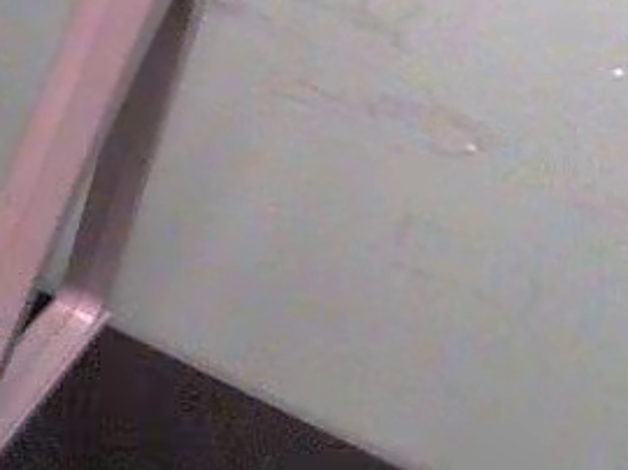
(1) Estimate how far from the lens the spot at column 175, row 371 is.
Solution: 43.1 centimeters
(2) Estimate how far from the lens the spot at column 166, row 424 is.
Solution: 39.3 centimeters
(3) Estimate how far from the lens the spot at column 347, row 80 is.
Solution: 39.6 centimeters
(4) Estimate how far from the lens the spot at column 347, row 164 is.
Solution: 40.8 centimeters
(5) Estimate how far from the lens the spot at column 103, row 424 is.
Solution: 37.5 centimeters
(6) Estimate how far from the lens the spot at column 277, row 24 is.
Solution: 39.0 centimeters
